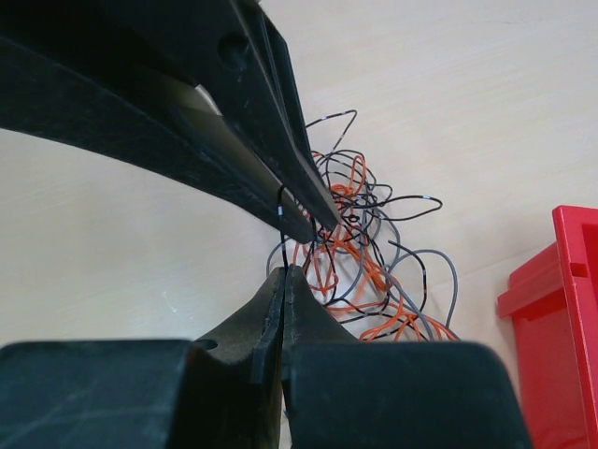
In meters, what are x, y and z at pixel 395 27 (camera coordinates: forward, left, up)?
(0.374, -0.097, 0.204)

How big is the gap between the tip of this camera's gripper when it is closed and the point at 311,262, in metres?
0.11

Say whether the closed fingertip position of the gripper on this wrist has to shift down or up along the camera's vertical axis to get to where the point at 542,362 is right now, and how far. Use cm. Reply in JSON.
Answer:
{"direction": "down", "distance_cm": 5.2}

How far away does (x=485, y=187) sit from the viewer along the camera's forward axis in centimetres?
28.0

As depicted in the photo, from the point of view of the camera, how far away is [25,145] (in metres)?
0.33

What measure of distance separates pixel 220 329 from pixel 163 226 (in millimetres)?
215

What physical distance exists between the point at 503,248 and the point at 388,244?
0.262ft

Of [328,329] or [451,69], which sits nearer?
[328,329]

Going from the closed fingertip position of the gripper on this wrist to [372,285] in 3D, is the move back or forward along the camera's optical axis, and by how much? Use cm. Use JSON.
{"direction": "forward", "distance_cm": 10.0}

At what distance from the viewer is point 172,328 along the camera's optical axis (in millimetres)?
245

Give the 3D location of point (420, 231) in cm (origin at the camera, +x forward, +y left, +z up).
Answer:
(26.6, -8.6, -0.3)

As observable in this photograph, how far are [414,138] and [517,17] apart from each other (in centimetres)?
19.9

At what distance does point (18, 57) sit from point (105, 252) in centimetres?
22.7

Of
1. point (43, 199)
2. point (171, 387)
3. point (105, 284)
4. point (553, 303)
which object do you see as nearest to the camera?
point (171, 387)

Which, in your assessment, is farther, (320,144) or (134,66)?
(320,144)

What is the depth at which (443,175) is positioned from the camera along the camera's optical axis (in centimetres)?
28.7

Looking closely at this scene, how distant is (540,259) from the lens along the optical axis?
205 millimetres

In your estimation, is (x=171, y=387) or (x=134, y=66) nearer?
(x=171, y=387)

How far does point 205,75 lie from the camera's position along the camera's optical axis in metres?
0.09

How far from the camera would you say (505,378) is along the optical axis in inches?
1.27

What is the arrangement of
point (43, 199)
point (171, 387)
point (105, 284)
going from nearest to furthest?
point (171, 387) < point (105, 284) < point (43, 199)

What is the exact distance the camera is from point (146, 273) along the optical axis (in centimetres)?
26.4

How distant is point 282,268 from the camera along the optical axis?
0.458ft

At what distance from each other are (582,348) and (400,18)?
0.35 metres

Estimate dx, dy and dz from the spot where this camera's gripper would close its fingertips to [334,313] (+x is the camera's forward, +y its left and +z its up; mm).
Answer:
(93, -28, -37)

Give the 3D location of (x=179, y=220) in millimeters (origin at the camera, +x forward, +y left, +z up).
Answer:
(283, 93, 5)

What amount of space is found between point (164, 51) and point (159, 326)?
203 millimetres
